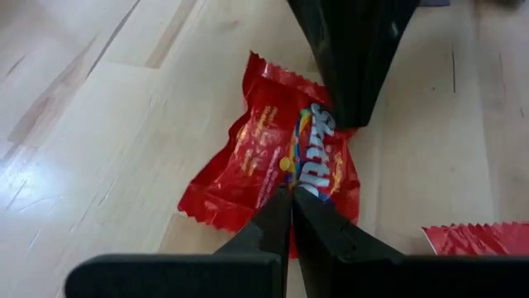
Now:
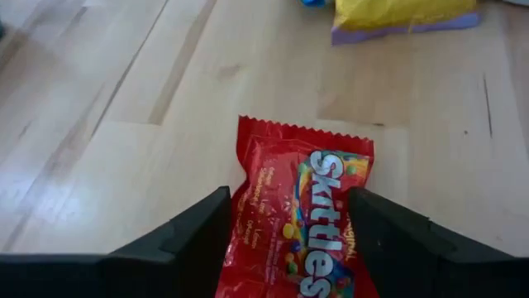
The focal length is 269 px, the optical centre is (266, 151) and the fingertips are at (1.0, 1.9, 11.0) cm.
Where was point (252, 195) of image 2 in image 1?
[254, 127]
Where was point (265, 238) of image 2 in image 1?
[262, 167]
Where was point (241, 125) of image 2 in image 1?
[251, 61]
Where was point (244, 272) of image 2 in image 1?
[235, 197]
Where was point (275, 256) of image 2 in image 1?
[269, 184]
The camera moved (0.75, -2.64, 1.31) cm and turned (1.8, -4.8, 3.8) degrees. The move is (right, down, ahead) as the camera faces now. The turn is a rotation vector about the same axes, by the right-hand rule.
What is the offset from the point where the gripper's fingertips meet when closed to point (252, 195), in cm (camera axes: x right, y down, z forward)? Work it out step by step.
Same point in image 1: (254, 127)
Lens distortion: small
With the camera's turn undone = (254, 127) rotated by (-1.8, 4.8, -3.8) degrees = (275, 136)
Shift in y = 136 - 195 = -59 px
Pixels from centre = 136 - 151 = -15 px
Depth = (focal length · move down - pixels from centre · move ahead) / shift = (269 · (-2.64) - (-15) · 1.31) / (-59) = (-710.16 - (-19.65)) / (-59) = -690.51 / (-59) = 11.7 cm
Right of the camera = (x - centre x) · depth / focal length = (252 - 266) · 11.7 / 269 = -0.6 cm
Down from the camera = (y - centre y) · depth / focal length = (195 - 151) · 11.7 / 269 = 1.9 cm
From the fingertips = (right, down, depth) - fingertips = (-0.6, 1.9, 11.7) - (1.0, 1.9, 11.0) = (-1.6, 0.0, 0.7) cm
Between the fingers? maybe
